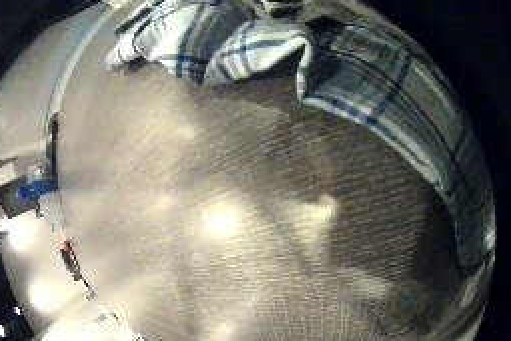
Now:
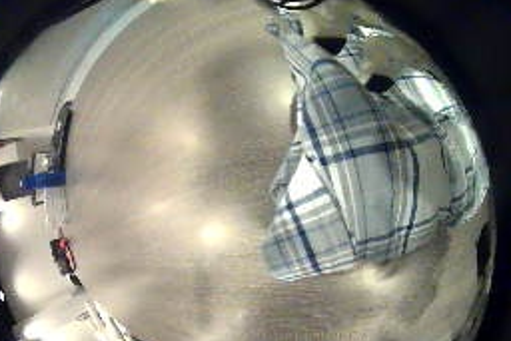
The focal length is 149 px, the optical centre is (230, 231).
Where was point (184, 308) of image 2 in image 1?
[136, 283]
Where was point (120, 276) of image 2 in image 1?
[98, 261]
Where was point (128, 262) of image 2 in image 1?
[97, 244]
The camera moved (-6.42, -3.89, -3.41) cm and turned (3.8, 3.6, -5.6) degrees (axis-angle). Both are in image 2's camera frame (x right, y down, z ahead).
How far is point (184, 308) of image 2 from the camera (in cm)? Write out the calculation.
Match in image 1: (136, 283)
Lens distortion: too large to triangulate
Depth by eye ≈ 17.2 cm
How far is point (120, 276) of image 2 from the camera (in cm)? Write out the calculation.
Match in image 1: (98, 261)
Lens distortion: too large to triangulate
Depth by eye ≈ 24.2 cm
